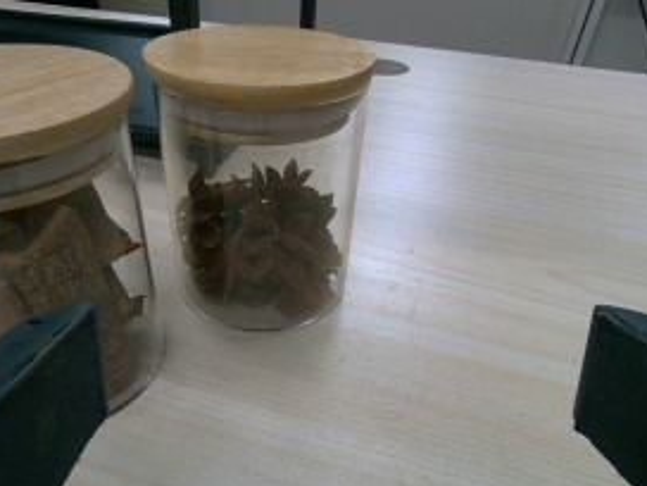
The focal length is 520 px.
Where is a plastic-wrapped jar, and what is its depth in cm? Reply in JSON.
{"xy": [260, 86], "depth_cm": 12.7}
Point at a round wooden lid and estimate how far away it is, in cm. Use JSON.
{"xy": [229, 65], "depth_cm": 14.0}
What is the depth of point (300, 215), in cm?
15.7
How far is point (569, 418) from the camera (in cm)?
15.8
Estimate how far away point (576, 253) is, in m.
0.226
